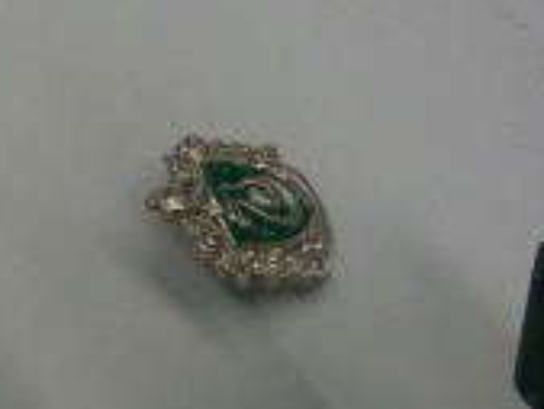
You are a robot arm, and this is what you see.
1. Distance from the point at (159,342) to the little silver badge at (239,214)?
Roughly 0.028 m in a straight line.
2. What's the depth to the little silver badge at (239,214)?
I'd estimate 0.124 m.
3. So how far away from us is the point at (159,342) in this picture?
Depth: 0.125 m.
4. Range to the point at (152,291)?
Maybe 0.130 m.
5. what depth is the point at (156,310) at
The depth is 0.128 m.
